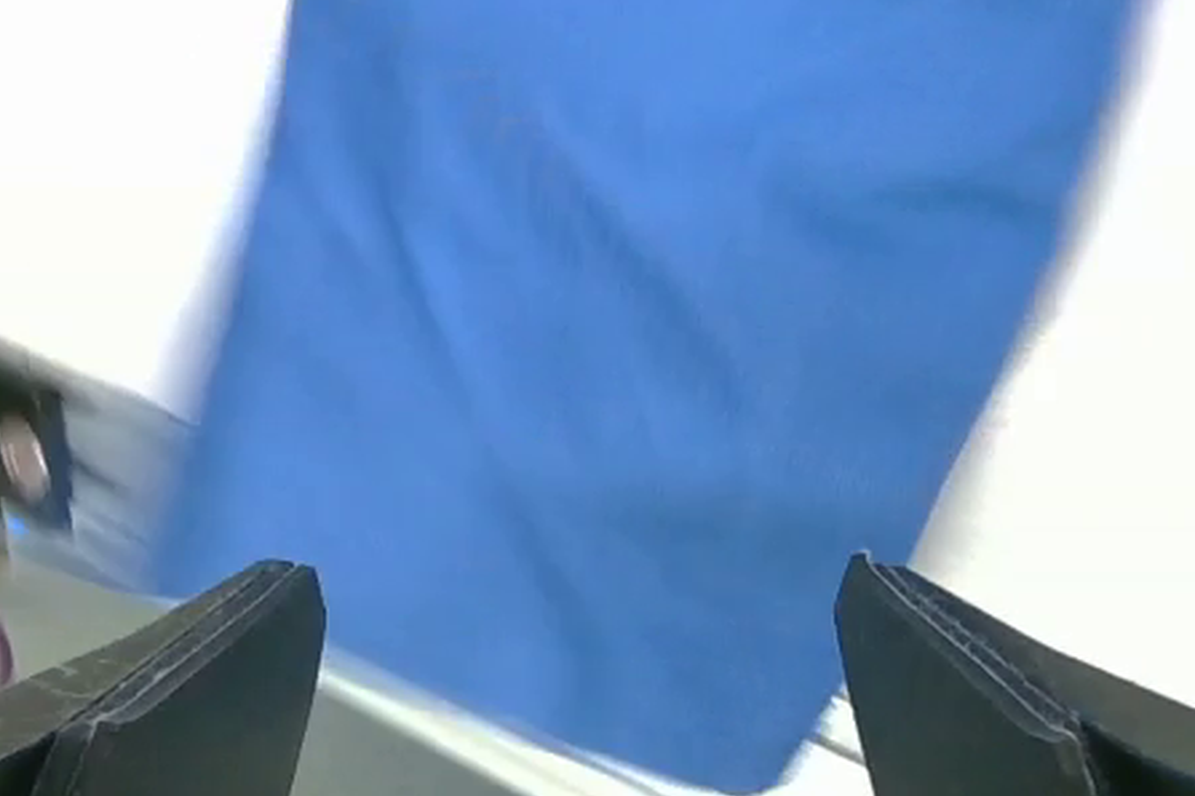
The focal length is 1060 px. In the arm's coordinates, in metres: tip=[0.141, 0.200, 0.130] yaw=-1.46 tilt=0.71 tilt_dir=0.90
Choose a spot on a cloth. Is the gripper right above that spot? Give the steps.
Cloth: at (688, 116)
Spot straight below the gripper: (834, 356)
Gap right in the image ≈ -0.040 m
Gap up in the image ≈ 0.051 m
Image right, in the arm's axes = (cos(yaw), sin(yaw)) = (cos(-1.46), sin(-1.46)) = (0.111, -0.994)
Image up, in the arm's axes = (-sin(yaw), cos(yaw)) = (0.994, 0.111)
Move = gap right · image right + gap up · image up = -0.040 · (0.111, -0.994) + 0.051 · (0.994, 0.111) = (0.046, 0.045) m
Goal = tip + move = (0.141, 0.200) + (0.046, 0.045) = (0.187, 0.245) m
Distance to move = √(0.046² + 0.045²) = 0.064 m
Lined up (within 0.02 m)? 0.064 ≥ 0.02, so no
